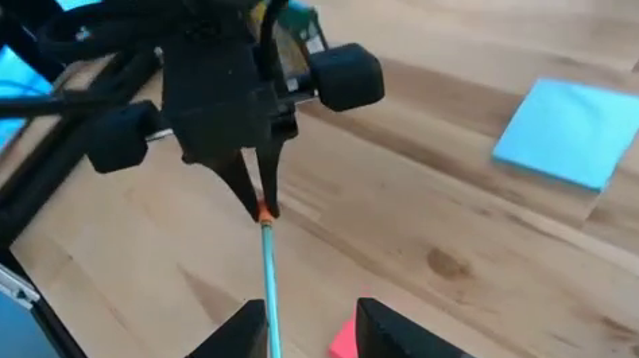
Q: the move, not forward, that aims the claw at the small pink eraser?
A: Jog 3.8 centimetres right and 12.6 centimetres down.
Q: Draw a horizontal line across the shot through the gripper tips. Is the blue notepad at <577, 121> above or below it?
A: In the shot, the blue notepad at <577, 121> is above the gripper tips.
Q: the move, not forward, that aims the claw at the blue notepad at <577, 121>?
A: Jog 20.7 centimetres right and 2.8 centimetres up.
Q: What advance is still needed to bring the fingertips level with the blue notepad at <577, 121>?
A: About 22.8 centimetres.
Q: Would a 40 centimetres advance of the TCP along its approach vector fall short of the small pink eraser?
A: no
